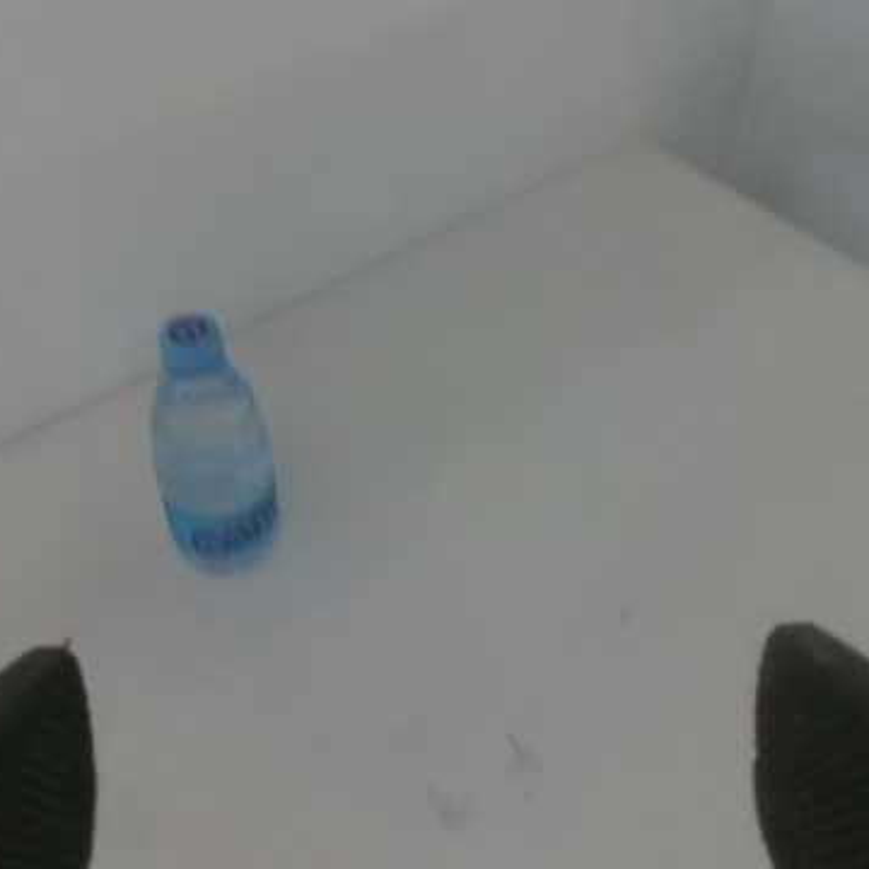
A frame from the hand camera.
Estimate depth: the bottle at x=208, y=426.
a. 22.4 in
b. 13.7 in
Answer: a
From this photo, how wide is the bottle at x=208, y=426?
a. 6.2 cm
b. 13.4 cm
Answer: a
